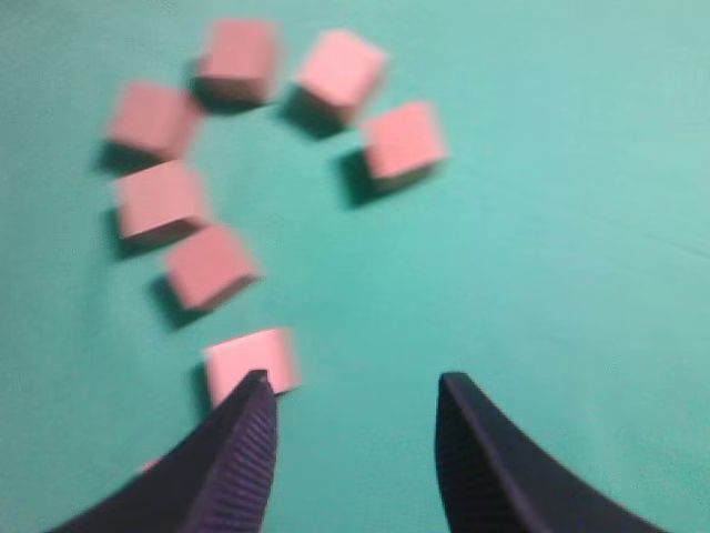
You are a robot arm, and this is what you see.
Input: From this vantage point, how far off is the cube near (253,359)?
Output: 250 mm
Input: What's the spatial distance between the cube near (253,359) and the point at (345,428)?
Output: 60 mm
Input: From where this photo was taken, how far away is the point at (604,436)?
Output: 254 mm
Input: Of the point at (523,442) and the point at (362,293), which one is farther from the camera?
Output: The point at (362,293)
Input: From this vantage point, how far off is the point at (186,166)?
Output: 297 mm
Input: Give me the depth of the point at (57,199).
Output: 303 mm
